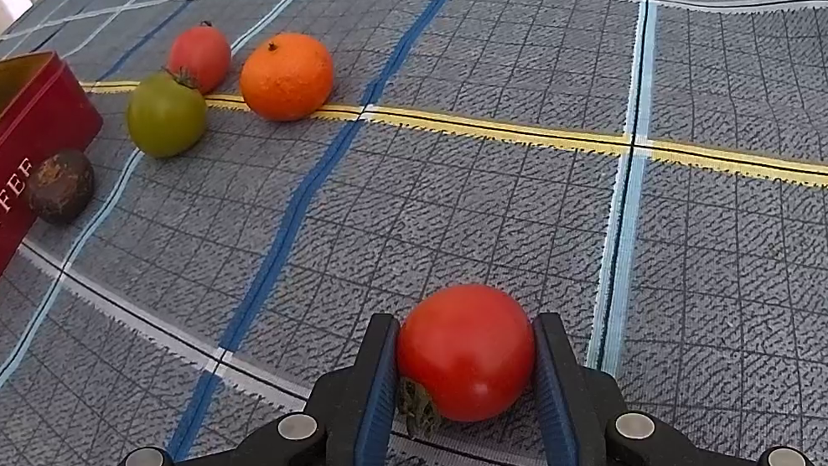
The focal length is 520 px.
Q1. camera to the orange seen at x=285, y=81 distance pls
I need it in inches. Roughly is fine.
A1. 7 inches

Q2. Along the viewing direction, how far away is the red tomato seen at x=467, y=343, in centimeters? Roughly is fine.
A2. 10 centimeters

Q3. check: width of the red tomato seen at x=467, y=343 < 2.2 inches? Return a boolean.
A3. true

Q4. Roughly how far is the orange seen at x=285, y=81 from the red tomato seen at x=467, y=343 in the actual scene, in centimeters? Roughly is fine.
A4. 13 centimeters

